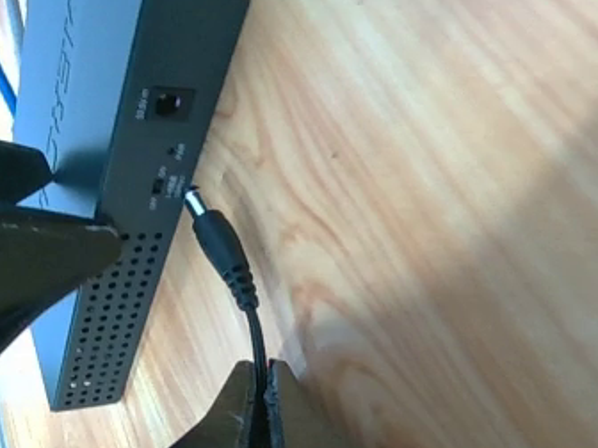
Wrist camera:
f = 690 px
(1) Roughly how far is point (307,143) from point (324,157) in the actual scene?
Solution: 7 mm.
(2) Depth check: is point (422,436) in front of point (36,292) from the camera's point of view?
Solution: Yes.
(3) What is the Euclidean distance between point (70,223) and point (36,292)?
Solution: 20 mm.
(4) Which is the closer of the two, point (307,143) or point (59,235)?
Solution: Point (307,143).
